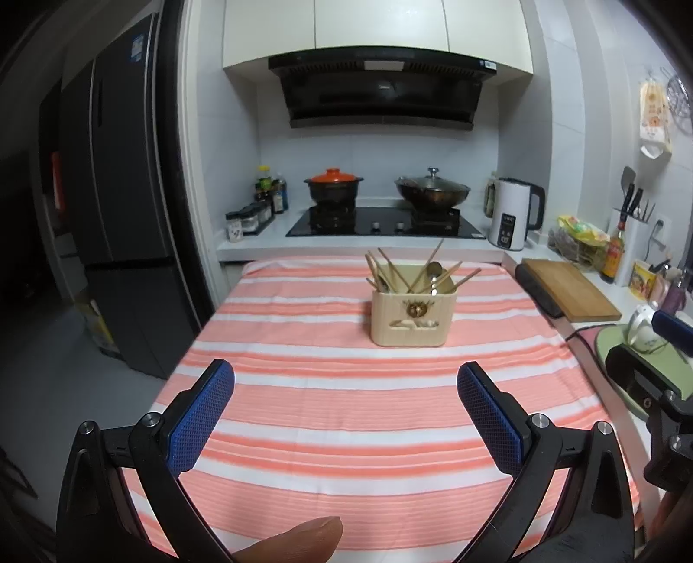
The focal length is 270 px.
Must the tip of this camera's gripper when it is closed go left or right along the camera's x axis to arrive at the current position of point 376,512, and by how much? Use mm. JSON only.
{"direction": "right", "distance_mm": 41}

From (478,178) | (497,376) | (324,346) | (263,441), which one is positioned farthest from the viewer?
(478,178)

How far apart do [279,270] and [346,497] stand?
0.684 meters

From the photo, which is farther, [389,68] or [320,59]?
[389,68]

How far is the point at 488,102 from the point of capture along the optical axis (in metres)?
1.005

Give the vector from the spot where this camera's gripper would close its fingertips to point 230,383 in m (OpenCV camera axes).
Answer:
(-0.050, 0.008, -0.026)

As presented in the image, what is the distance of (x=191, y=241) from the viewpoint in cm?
81.7

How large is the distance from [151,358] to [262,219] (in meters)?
1.025

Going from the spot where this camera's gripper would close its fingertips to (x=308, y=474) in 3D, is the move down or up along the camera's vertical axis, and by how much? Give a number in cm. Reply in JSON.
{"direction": "down", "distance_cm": 22.4}

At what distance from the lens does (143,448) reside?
0.166 feet

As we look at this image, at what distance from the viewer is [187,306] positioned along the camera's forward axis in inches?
38.01

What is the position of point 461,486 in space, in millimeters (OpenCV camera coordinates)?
(159, 272, 262)

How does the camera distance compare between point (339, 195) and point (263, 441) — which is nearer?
point (263, 441)

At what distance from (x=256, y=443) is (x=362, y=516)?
7.56 inches

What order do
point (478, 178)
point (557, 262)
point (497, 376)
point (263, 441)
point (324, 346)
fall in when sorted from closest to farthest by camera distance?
point (263, 441) < point (497, 376) < point (324, 346) < point (557, 262) < point (478, 178)

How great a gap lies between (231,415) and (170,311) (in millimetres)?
835

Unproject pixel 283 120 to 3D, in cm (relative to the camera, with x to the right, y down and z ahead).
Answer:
(-31.3, -85.7, 116.3)

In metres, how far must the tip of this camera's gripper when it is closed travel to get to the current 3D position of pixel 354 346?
0.412

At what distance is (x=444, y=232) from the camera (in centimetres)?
95.3

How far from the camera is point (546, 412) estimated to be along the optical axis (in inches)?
13.10

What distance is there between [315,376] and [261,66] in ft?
3.906

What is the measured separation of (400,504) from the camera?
0.834 ft

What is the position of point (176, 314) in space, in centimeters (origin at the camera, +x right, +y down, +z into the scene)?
(-72.4, 12.1, 99.3)

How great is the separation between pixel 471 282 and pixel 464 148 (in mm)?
858

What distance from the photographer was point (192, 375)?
45.9cm

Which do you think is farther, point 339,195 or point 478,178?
point 478,178

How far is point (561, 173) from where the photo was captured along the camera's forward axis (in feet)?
2.334
